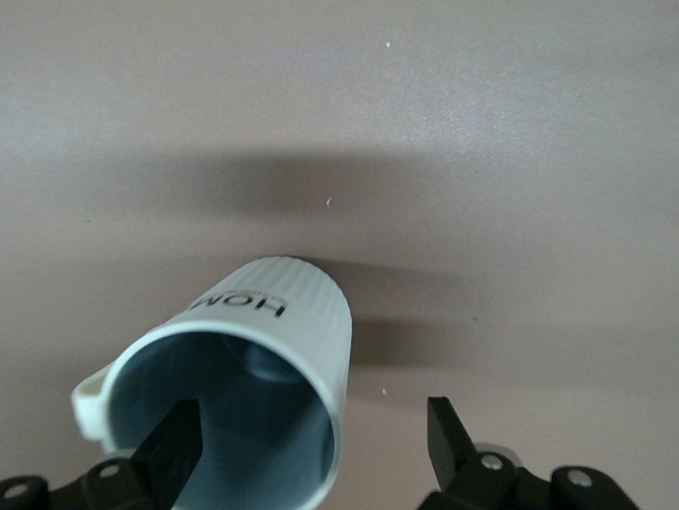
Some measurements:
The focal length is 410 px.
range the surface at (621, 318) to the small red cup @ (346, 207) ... not visible
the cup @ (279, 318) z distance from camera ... 150 mm
